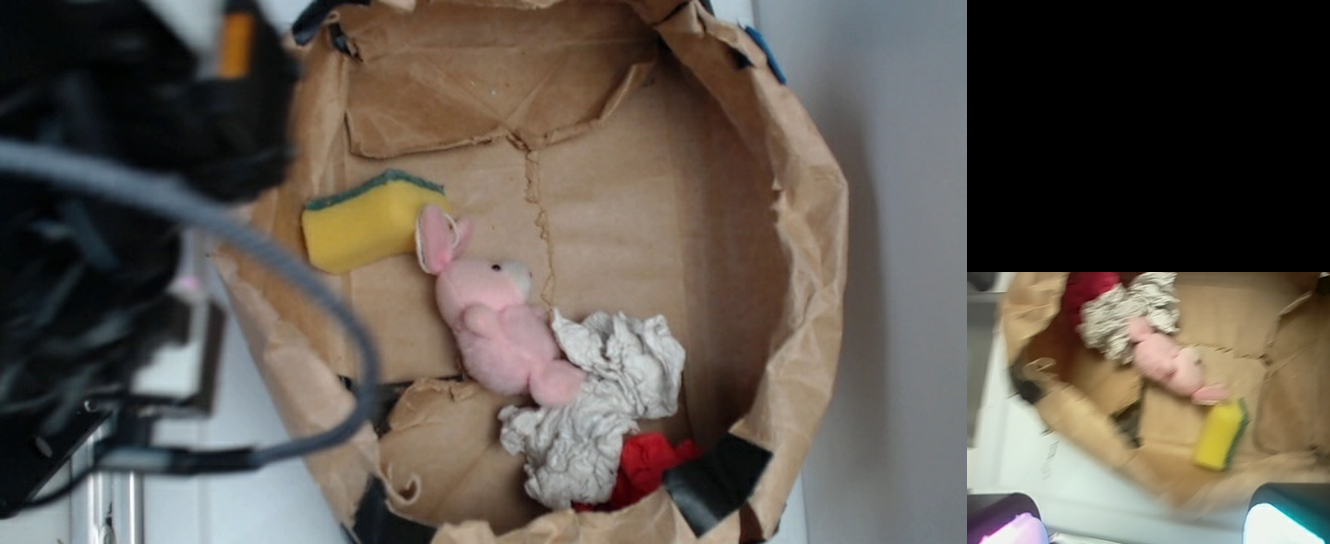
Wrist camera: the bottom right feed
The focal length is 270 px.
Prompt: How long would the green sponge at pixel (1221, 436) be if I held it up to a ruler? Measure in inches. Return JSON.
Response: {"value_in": 2.3}

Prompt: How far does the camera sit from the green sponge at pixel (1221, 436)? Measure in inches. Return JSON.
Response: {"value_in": 8.2}

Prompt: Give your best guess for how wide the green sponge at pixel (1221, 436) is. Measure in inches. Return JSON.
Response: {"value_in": 1.1}

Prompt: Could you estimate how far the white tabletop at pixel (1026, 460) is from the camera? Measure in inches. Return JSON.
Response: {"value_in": 10.8}

